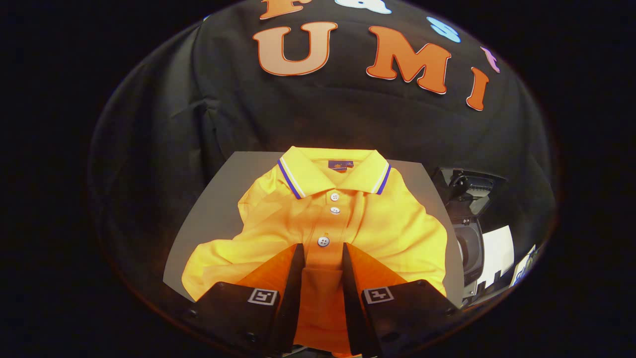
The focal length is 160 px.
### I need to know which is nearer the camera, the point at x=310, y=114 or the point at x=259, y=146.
The point at x=310, y=114.

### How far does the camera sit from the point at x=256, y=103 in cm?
Approx. 55.3cm.

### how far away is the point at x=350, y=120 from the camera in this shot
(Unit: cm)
Approx. 58.6cm.

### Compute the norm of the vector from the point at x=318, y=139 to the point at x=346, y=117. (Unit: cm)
Approx. 16.0cm.

